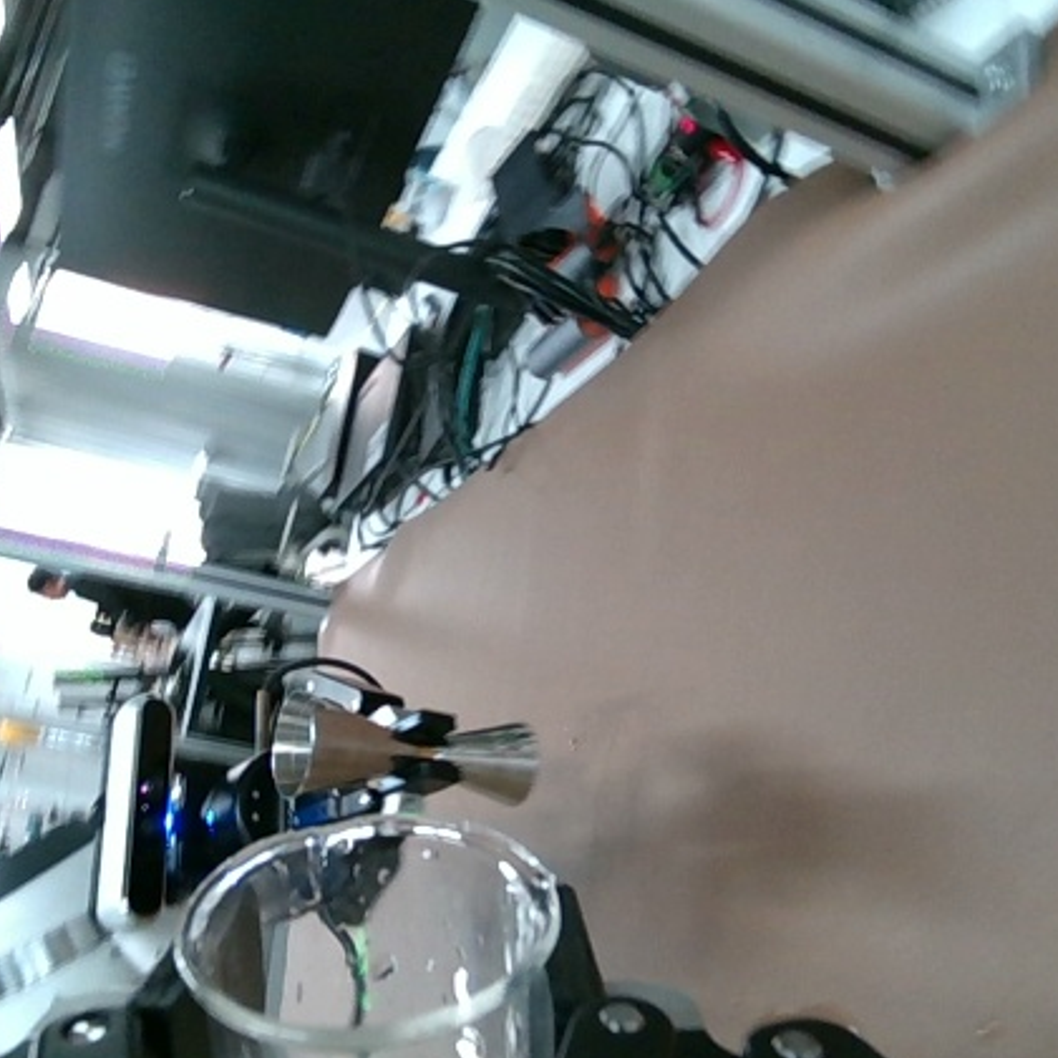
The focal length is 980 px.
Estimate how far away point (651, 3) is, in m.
0.35
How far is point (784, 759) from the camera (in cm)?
42.6
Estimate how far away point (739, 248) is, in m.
0.54
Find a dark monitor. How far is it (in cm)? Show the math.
Location: (288, 79)
Endpoints: (65, 78), (407, 163)
Apparent size = sqrt((407 - 65)^2 + (163 - 78)^2) = 352 px
Real size: about 30.8 cm
Depth = focal length * real size / apparent size = 980 * 30.8 / 352 = 85.8 cm
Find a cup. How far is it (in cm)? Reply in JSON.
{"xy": [361, 958], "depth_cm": 14.5}
